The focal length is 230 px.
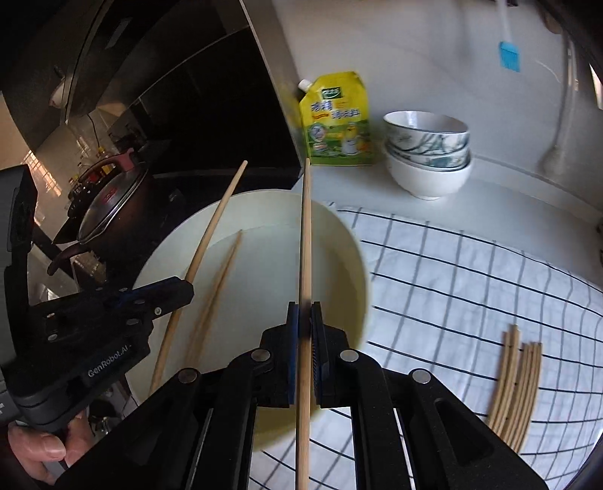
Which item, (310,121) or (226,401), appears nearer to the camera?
(226,401)

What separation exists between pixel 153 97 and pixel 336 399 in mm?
677

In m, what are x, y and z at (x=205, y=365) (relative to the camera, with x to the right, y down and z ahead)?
(-0.107, 0.119, 0.221)

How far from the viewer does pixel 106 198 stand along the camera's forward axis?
10.29 inches

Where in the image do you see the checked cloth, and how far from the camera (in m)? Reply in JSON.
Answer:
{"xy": [452, 271], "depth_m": 0.232}

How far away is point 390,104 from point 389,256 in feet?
0.843

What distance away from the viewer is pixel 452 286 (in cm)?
22.5

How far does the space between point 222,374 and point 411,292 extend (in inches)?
8.90

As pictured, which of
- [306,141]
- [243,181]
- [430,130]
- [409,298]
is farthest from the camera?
[243,181]

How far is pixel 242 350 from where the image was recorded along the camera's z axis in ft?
0.734

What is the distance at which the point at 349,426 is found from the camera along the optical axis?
0.573 feet

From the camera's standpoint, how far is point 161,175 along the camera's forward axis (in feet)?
2.202

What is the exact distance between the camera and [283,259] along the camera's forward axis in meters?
0.279

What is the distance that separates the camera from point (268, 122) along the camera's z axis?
356 mm

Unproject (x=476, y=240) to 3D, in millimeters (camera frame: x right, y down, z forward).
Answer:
(213, -21, 225)

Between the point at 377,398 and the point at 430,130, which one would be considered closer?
the point at 377,398

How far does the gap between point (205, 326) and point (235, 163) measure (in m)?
0.377

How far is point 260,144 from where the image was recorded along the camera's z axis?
1.330ft
